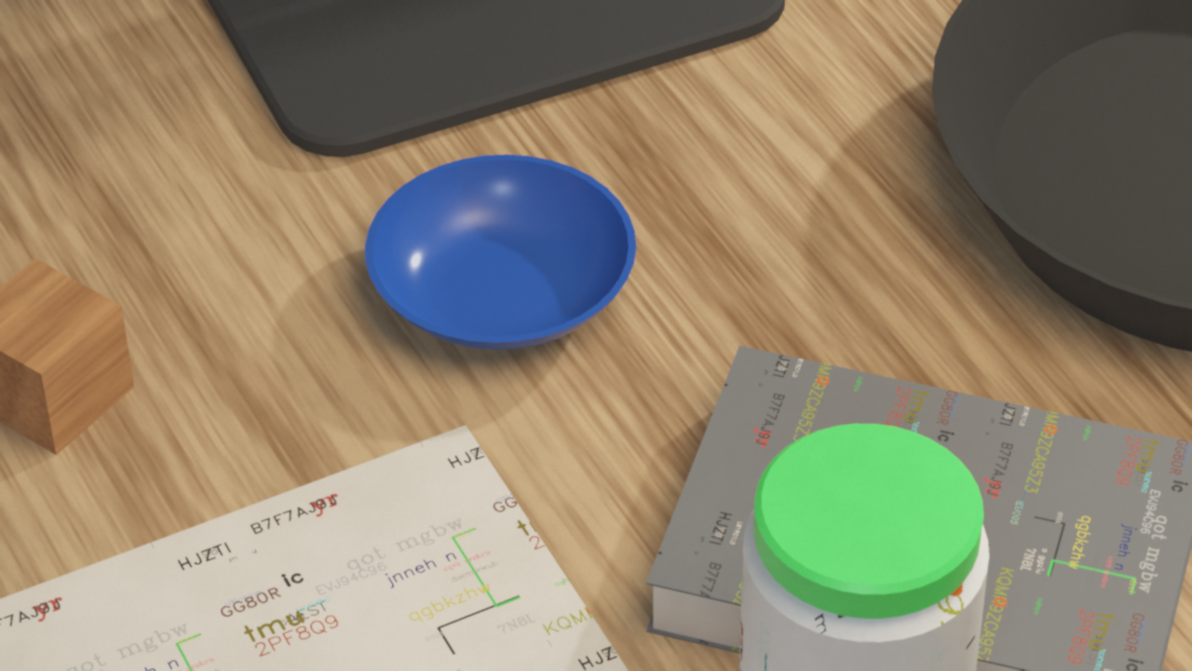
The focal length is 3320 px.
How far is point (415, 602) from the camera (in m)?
1.150
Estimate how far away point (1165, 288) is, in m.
1.250
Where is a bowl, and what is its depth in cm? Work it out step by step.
Location: (500, 251)
Endpoints: (365, 252), (635, 252)
Size in pixels = 635 - 365 = 270 px
True size ≈ 10.1 cm
Distance = focal length * true size / size in pixels = 3320 * 10.1 / 270 = 124.2 cm
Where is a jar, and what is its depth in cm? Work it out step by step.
Location: (863, 556)
Endpoints: (743, 547), (987, 547)
Size in pixels = 987 - 743 = 244 px
True size ≈ 7.3 cm
Distance = focal length * true size / size in pixels = 3320 * 7.3 / 244 = 99.3 cm
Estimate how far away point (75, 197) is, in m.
1.298
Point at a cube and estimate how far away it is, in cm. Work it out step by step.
Location: (59, 356)
Endpoints: (67, 276), (67, 445)
Size in pixels = 445 - 276 = 169 px
True size ≈ 6.1 cm
Distance = focal length * true size / size in pixels = 3320 * 6.1 / 169 = 119.8 cm
